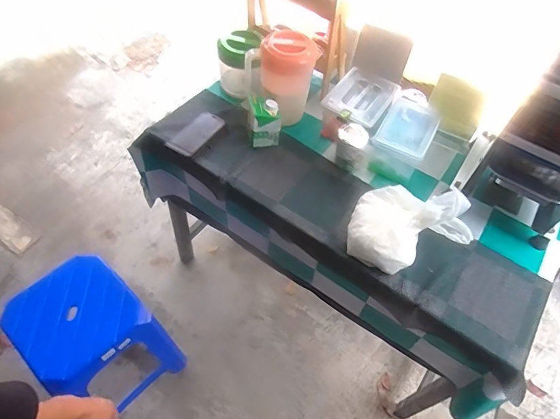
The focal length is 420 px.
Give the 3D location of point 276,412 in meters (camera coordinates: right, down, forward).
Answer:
(-0.012, 0.648, 1.331)

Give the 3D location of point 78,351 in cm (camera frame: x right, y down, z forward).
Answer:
(-47.5, 33.4, 98.3)

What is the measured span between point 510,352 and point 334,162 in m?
0.561

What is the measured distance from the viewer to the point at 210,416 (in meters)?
1.303

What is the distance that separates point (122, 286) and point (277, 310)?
2.060ft

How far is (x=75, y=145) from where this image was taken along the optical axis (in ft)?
5.922

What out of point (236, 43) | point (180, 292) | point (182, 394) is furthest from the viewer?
point (180, 292)

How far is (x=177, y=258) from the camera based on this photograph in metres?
1.567

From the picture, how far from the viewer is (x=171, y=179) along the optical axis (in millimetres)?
1155

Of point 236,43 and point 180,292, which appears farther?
point 180,292

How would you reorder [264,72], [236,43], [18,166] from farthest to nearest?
1. [18,166]
2. [236,43]
3. [264,72]

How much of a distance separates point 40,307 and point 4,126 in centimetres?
117.1

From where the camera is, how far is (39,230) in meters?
1.618

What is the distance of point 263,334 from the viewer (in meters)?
1.453

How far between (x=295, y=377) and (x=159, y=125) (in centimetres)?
90.4

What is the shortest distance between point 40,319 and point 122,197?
763 mm

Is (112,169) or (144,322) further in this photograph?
(112,169)

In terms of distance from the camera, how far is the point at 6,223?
1.602 meters

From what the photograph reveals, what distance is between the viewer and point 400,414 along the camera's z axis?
51.54 inches

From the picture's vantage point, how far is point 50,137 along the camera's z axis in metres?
1.797

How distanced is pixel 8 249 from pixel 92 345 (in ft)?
2.788

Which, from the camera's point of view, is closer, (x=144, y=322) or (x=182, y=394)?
(x=144, y=322)

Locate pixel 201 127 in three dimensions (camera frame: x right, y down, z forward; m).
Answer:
(-0.197, -0.208, 1.056)
